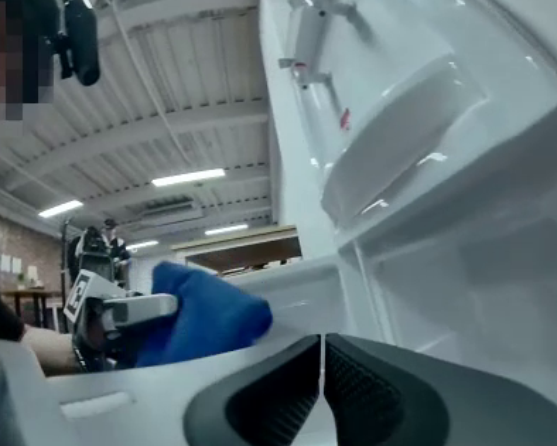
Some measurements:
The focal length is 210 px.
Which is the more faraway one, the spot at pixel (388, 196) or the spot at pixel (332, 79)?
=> spot at pixel (332, 79)
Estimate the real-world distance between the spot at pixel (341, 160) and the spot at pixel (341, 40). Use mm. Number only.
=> 208
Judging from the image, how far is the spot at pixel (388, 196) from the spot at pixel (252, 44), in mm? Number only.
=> 2642
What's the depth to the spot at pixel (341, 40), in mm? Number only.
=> 228
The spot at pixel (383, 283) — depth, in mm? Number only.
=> 265
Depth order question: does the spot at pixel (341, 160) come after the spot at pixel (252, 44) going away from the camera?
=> No.
